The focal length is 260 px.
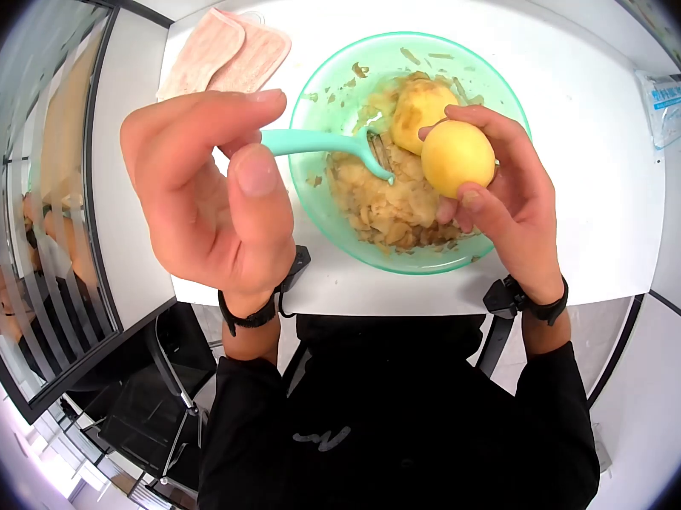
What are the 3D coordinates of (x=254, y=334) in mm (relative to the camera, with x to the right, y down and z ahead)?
(-107, 99, 301)

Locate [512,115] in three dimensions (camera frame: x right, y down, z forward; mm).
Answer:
(166, -135, 184)

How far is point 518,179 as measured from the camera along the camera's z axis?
14.8 centimetres

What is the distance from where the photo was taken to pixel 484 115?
4.92 inches

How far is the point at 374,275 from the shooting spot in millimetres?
320

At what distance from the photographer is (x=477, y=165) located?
0.133m

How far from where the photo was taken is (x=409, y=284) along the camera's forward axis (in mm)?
317

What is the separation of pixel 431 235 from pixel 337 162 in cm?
12.8

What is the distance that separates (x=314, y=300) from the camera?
1.124 ft

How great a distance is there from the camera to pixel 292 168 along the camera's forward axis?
22.4 centimetres

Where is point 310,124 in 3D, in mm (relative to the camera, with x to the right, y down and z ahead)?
(-28, -122, 221)

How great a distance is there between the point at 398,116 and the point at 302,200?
122 mm

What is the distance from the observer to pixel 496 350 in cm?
42.4

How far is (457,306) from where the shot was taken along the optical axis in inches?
12.72

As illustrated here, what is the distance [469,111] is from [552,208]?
9.3 cm
